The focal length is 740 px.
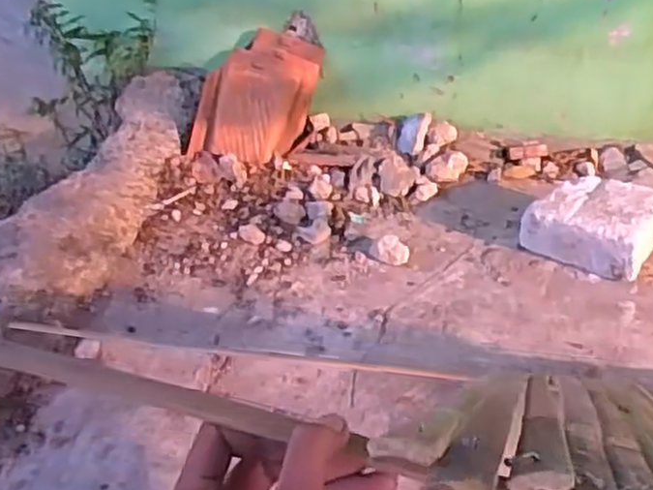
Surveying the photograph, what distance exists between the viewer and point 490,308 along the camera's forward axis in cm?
137.0

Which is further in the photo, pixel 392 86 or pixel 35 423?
pixel 392 86

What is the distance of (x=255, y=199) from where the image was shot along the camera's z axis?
1.746m

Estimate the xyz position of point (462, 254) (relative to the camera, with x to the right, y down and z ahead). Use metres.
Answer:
(0.284, 0.017, 1.513)

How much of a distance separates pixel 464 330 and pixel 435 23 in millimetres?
766

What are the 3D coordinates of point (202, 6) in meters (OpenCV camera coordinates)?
(-0.323, -0.629, 1.917)

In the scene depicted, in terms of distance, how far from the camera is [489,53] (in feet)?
5.602

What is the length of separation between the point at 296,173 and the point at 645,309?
0.865m

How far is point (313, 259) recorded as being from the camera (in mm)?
1576

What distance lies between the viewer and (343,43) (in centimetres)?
182.6

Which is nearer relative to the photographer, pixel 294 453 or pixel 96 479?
pixel 294 453

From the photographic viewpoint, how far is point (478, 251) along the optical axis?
1513 millimetres

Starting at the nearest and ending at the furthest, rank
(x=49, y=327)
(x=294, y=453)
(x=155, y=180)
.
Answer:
(x=294, y=453), (x=49, y=327), (x=155, y=180)

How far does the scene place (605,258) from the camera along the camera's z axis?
1341 millimetres

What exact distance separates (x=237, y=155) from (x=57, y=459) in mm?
849

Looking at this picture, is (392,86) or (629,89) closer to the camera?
(629,89)

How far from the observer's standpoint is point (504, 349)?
1271 millimetres

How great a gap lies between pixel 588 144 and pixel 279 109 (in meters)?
0.767

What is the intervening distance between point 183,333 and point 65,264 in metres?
0.317

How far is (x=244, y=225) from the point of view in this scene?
5.557 ft

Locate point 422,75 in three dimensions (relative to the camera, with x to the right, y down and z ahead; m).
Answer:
(0.237, -0.420, 1.775)

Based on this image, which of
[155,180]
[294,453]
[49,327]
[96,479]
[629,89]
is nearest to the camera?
[294,453]

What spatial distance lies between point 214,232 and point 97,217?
26.2 cm
